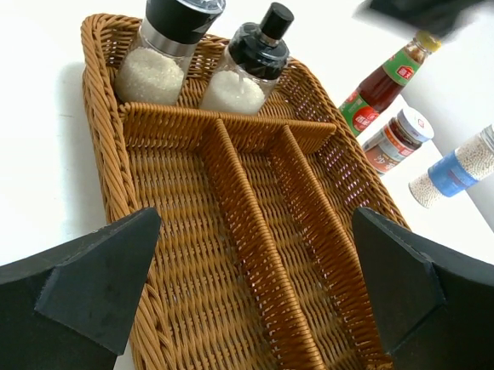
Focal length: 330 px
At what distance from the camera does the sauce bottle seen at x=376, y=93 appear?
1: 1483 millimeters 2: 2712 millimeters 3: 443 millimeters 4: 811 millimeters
3
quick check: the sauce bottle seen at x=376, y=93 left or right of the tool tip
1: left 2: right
2
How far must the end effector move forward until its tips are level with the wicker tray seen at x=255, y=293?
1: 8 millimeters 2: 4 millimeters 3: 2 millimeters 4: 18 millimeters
4
